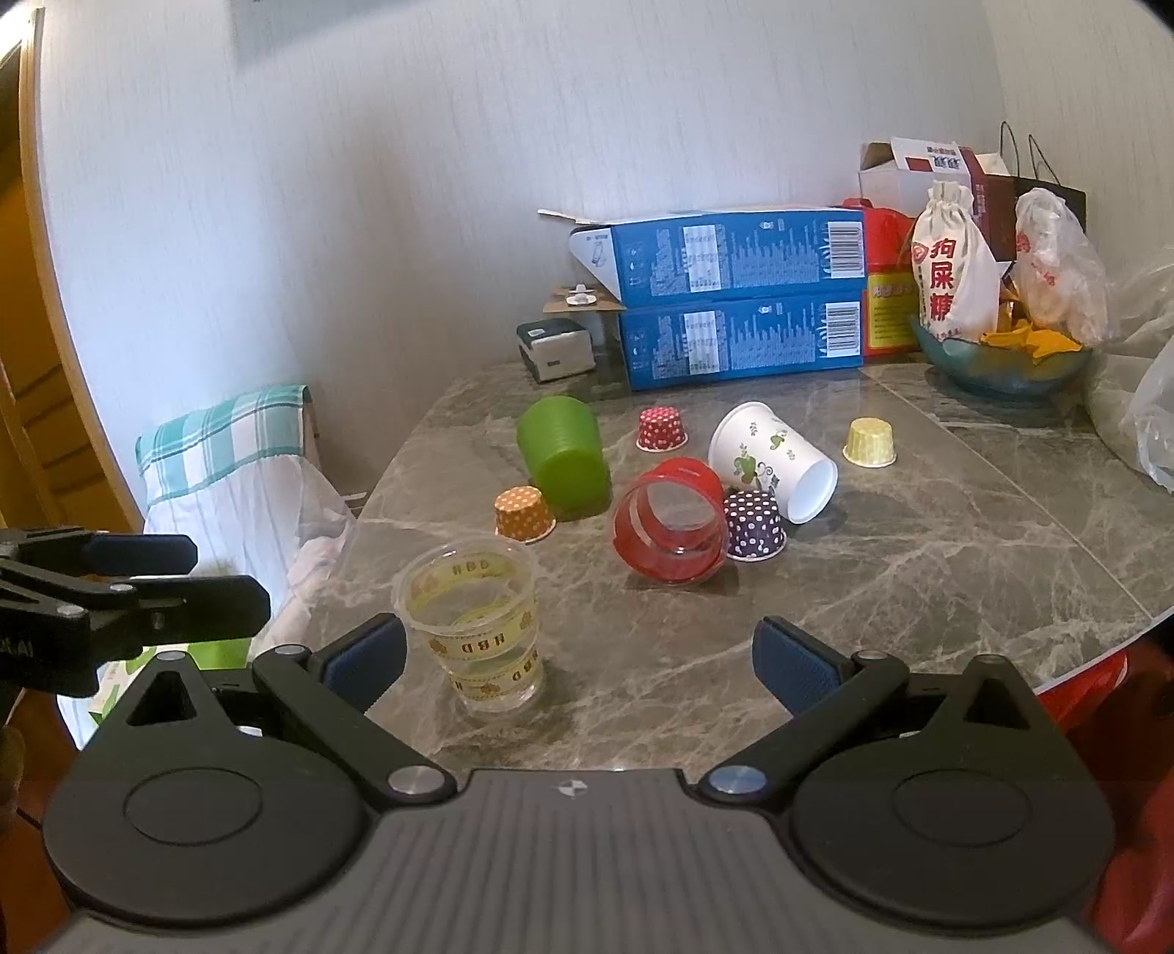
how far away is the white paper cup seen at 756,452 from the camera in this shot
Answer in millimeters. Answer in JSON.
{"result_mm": 372}

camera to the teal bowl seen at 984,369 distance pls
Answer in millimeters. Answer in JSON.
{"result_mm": 447}

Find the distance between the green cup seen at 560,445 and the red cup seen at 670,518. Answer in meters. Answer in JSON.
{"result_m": 0.102}

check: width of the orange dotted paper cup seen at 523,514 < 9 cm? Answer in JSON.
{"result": true}

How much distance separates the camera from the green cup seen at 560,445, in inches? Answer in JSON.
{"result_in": 16.8}

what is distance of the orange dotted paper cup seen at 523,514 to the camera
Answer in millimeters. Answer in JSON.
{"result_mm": 411}

